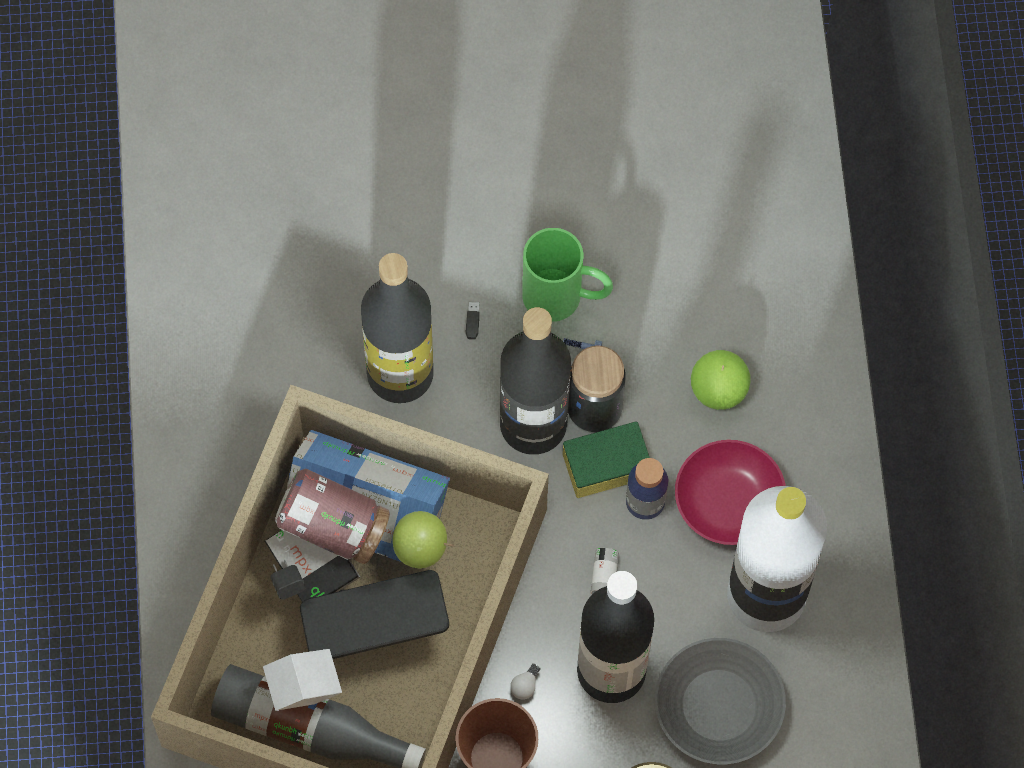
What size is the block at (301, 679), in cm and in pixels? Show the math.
Physical size ≈ 7.3 cm
Edge pixels: (269, 688), (334, 670)
Size in the image = √((334 - 269)² + (688 - 670)²) = 67 px
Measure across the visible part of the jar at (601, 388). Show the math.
Physical size ≈ 5.9 cm
Edge pixels: (570, 387), (623, 390)
Size in the image = √((623 - 570)² + (390 - 387)²) = 53 px
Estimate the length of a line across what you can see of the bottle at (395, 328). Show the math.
Physical size ≈ 7.3 cm
Edge pixels: (363, 330), (431, 326)
Size in the image = √((431 - 363)² + (330 - 326)²) = 68 px
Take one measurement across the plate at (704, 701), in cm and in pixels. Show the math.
Physical size ≈ 14.1 cm
Edge pixels: (655, 701), (785, 701)
Size in the image = 785 - 655 = 130 px
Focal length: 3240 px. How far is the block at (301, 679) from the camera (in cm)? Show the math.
Depth = focal length × physical size / size in the image = 3240 × 7.3 / 67 = 353.0 cm
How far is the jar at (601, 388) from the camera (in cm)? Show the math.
Depth = focal length × physical size / size in the image = 3240 × 5.9 / 53 = 360.7 cm
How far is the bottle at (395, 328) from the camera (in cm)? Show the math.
Depth = focal length × physical size / size in the image = 3240 × 7.3 / 68 = 347.8 cm
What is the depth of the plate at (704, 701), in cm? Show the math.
Depth = focal length × physical size / size in the image = 3240 × 14.1 / 130 = 351.4 cm
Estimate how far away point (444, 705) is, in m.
3.532
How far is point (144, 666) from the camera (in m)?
3.549
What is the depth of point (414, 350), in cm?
353.0
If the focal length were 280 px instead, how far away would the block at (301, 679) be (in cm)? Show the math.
Depth = focal length × physical size / size in the image = 280 × 7.3 / 67 = 30.5 cm
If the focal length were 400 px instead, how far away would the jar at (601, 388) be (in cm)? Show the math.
Depth = focal length × physical size / size in the image = 400 × 5.9 / 53 = 44.5 cm
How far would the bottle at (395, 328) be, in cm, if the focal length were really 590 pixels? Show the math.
Depth = focal length × physical size / size in the image = 590 × 7.3 / 68 = 63.3 cm
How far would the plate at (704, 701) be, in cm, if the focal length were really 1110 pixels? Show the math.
Depth = focal length × physical size / size in the image = 1110 × 14.1 / 130 = 120.4 cm
